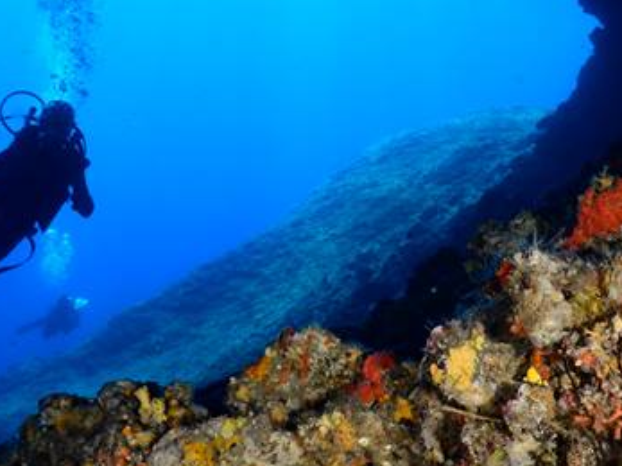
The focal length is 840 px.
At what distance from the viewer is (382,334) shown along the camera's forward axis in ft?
28.5

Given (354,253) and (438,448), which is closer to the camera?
(438,448)

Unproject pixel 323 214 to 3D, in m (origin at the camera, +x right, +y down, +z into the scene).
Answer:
(0.44, -0.48, 25.29)

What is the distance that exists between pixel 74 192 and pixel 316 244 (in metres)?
11.9

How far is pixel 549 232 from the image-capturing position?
6.64m

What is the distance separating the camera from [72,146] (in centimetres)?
1102

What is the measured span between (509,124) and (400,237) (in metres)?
9.46

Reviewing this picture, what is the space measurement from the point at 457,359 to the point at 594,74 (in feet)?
58.1

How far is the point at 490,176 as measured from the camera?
20.5m

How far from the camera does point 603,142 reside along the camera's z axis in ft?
59.6

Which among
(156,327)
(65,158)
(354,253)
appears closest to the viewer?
(65,158)

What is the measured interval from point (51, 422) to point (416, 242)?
1296 cm

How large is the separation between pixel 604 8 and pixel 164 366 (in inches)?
502

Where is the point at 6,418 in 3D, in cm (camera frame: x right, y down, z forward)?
(-888, 555, 2546)

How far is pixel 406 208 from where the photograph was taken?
20937 millimetres

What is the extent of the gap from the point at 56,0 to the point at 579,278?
78.6m

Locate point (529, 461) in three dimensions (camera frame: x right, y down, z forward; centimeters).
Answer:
(102, 106, 374)

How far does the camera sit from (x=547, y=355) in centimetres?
376

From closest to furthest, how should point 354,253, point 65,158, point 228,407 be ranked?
1. point 228,407
2. point 65,158
3. point 354,253

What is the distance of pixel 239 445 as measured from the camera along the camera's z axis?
4385 millimetres

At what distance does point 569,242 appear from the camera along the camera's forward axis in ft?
15.8

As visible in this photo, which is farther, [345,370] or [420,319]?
[420,319]

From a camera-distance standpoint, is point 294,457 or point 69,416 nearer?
point 294,457
